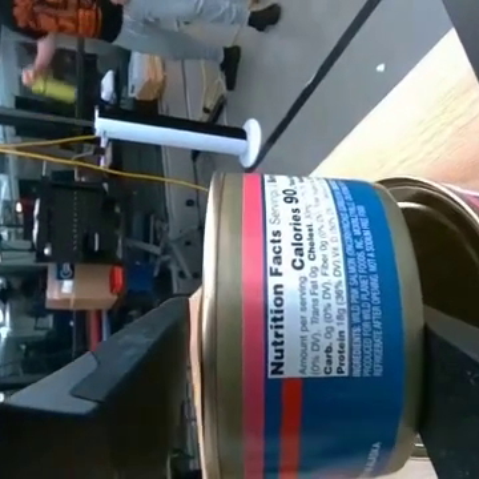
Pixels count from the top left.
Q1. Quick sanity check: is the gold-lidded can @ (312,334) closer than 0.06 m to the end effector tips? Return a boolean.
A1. True

